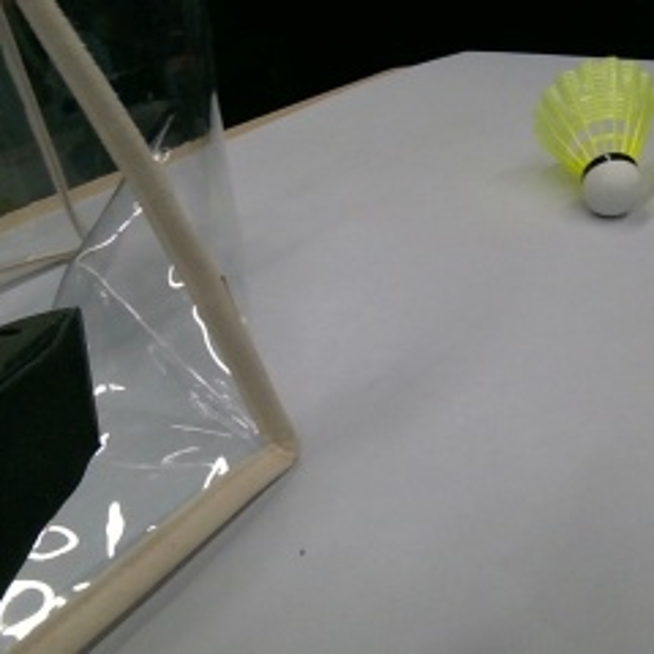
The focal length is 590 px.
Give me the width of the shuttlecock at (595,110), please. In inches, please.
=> 2.3
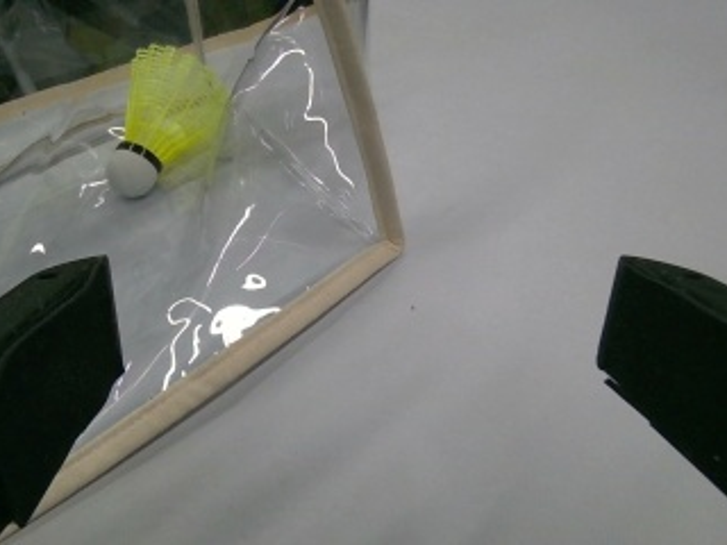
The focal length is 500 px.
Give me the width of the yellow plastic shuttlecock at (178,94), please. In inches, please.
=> 2.2
